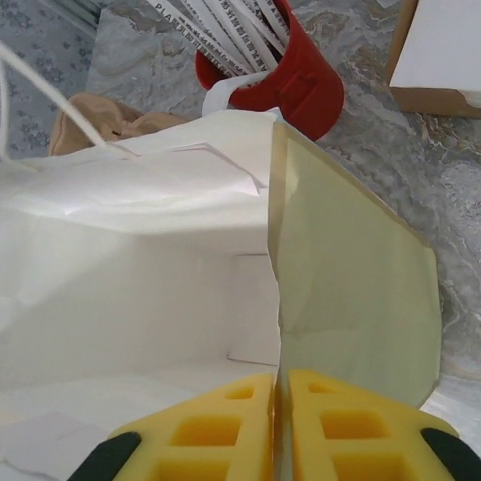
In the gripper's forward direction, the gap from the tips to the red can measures 0.283 m.
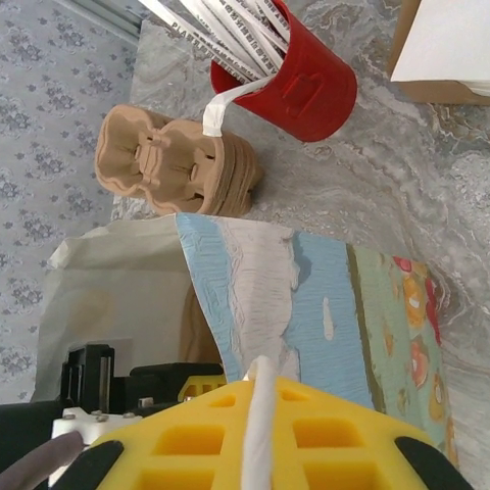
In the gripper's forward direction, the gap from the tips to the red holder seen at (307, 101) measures 0.310 m.
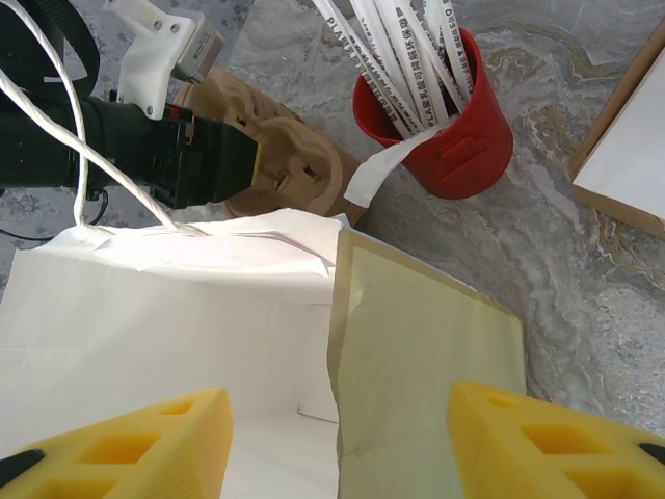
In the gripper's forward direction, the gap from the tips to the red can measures 0.226 m.
